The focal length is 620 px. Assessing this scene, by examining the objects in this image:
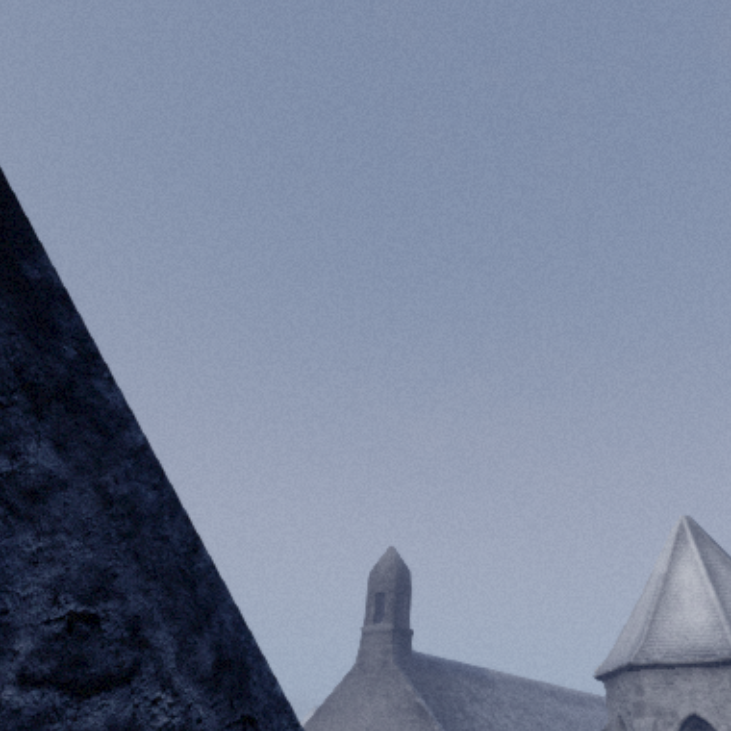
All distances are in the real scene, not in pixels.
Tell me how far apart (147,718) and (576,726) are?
3845 centimetres

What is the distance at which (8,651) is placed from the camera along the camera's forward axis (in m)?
1.60

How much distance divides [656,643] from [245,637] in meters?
18.3

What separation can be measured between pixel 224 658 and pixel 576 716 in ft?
131

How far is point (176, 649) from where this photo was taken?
1.87m

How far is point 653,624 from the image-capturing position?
17312 millimetres

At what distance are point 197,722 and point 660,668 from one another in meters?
18.0

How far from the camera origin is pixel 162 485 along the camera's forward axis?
2.07 metres

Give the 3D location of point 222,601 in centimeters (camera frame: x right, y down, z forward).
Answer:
(-44, 75, 209)

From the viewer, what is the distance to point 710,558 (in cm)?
1828

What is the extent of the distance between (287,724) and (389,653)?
26481 millimetres

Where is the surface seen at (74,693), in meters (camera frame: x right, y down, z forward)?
(-0.70, 0.80, 1.66)

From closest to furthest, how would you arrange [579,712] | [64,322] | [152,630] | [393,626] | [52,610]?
[52,610], [152,630], [64,322], [393,626], [579,712]

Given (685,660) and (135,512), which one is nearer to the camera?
(135,512)

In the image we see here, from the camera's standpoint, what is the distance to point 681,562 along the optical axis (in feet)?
60.5

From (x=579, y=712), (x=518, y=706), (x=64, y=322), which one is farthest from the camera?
(x=579, y=712)

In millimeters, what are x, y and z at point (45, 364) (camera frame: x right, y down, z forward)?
(-882, -10, 1858)

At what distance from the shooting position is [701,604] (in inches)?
667

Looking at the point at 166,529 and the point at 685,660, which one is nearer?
the point at 166,529

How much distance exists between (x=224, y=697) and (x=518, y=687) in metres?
36.3

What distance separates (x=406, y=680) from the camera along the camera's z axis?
2524 cm

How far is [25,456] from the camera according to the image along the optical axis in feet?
5.73
